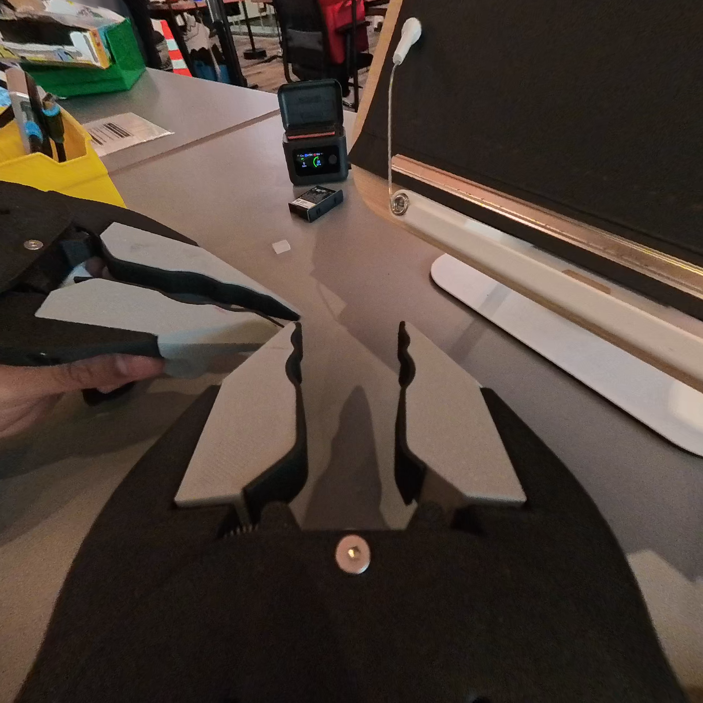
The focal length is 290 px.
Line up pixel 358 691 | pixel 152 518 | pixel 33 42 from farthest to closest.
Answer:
pixel 33 42
pixel 152 518
pixel 358 691

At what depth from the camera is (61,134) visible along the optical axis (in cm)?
28.9

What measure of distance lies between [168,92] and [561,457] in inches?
41.02

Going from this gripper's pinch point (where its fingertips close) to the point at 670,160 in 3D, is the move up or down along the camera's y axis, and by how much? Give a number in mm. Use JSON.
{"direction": "up", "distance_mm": 54}

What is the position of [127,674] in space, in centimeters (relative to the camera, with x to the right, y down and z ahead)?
(-2.9, 4.1, 3.8)

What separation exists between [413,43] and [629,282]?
162 mm

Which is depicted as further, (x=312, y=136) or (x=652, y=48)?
(x=312, y=136)

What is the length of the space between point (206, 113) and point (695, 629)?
0.874 metres

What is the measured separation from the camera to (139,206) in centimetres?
37.8

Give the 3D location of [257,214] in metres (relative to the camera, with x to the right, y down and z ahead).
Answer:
(-0.111, -0.162, 0.350)

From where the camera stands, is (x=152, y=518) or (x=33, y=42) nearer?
(x=152, y=518)

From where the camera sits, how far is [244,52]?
4635 millimetres

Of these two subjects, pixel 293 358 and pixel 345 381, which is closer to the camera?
pixel 293 358

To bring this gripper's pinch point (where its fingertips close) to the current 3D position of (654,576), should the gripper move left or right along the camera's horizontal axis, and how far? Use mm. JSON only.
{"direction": "right", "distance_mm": 138}

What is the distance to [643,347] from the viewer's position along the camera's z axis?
0.104 m

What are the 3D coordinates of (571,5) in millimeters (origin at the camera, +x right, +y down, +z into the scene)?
(86, -136, 116)

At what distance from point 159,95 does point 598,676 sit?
3.423 feet

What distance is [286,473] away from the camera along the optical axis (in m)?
0.069

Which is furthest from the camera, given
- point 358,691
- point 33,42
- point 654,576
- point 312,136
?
point 33,42

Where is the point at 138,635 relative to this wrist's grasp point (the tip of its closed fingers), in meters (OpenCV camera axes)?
(-0.029, 0.054, -0.112)

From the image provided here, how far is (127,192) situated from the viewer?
1.324ft

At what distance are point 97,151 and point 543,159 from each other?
0.677 m

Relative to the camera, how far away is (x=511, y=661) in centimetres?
3.9

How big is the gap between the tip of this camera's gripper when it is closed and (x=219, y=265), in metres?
0.076

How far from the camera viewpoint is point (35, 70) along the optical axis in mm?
665

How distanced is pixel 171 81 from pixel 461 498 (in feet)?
3.737

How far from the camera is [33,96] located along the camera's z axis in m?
0.267
